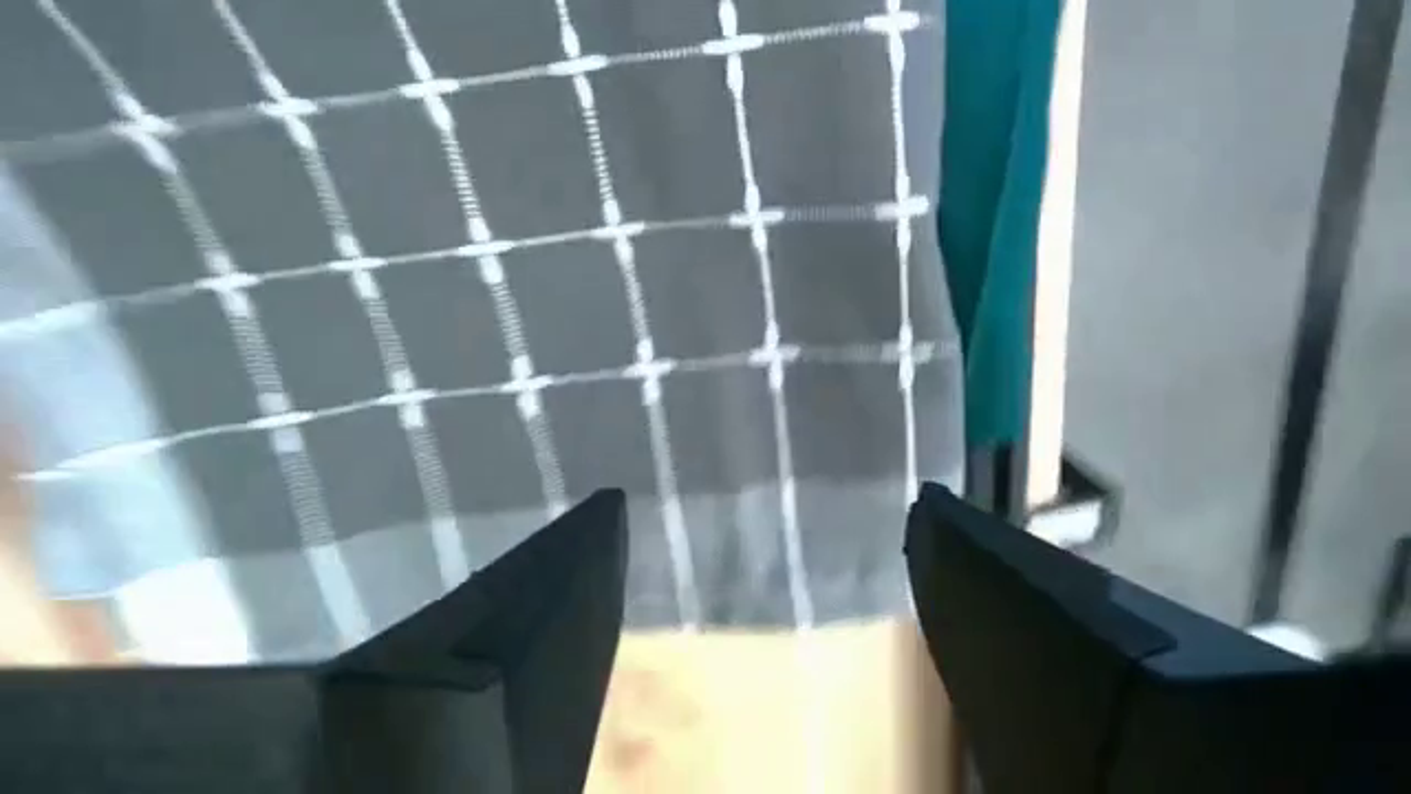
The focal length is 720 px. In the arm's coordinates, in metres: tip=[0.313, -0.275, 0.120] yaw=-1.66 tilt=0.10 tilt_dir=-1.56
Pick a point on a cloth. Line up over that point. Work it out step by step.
Cloth: pixel (501, 252)
Where the gripper would land: (702, 326)
Offset right in the image ≈ -0.058 m
Offset up in the image ≈ 0.024 m
Image right, in the arm's axes = (cos(yaw), sin(yaw)) = (cos(-1.66), sin(-1.66)) = (-0.089, -0.996)
Image up, in the arm's axes = (-sin(yaw), cos(yaw)) = (0.996, -0.089)
Move = offset right * image right + offset up * image up = -0.058 * (-0.089, -0.996) + 0.024 * (0.996, -0.089) = (0.029, 0.056) m
Goal = tip + move = (0.313, -0.275) + (0.029, 0.056) = (0.342, -0.219) m
Length of the move = sqrt(0.029^2 + 0.056^2) = 0.063 m
Lined up already (within 0.02 m)? 0.063 >= 0.02, so no
